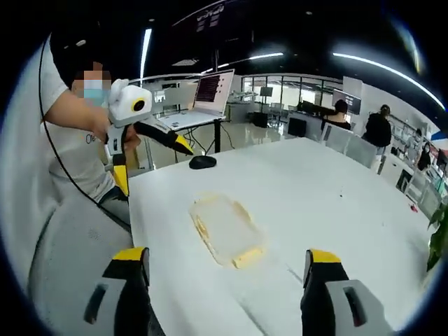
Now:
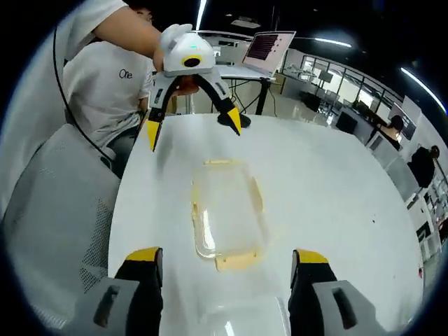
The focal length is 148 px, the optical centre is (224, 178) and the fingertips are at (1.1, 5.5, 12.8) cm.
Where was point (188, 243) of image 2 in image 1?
[207, 257]
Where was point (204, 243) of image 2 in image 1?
[218, 254]
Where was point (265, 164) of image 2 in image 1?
[239, 189]
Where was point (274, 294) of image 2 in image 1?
[284, 269]
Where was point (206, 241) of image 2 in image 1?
[219, 252]
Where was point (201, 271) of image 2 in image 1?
[223, 271]
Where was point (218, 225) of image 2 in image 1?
[223, 239]
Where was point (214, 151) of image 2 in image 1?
[197, 192]
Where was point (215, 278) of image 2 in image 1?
[236, 274]
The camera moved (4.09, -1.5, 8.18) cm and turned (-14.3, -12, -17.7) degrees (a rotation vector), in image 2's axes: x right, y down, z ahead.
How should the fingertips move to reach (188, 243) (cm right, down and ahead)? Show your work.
Same point in image 1: (207, 257)
Lens distortion: too large to triangulate
Depth by eye ≈ 18.8 cm
Right of the camera ≈ -5.1 cm
Down from the camera ≈ 9.1 cm
Offset = (right, down, depth) - fingertips = (-5.1, 9.1, 18.8) - (1.1, 5.5, 12.8) = (-6.2, 3.6, 6.0) cm
If I closed now, would that point be between the fingertips? no
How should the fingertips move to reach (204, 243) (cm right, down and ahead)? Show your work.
Same point in image 1: (218, 254)
Lens distortion: too large to triangulate
Depth by eye ≈ 19.0 cm
Right of the camera ≈ -2.9 cm
Down from the camera ≈ 9.1 cm
Offset = (right, down, depth) - fingertips = (-2.9, 9.1, 19.0) - (1.1, 5.5, 12.8) = (-4.0, 3.6, 6.2) cm
If I closed now, would that point be between the fingertips? no
